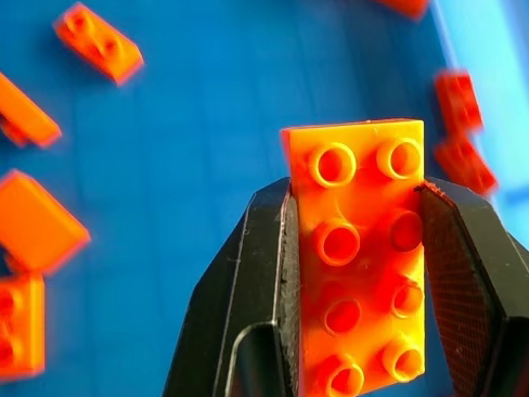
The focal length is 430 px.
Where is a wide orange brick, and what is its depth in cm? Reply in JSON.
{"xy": [358, 274], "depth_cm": 9.3}
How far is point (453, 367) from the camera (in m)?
0.077
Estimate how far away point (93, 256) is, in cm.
16.1
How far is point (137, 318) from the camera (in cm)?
16.0
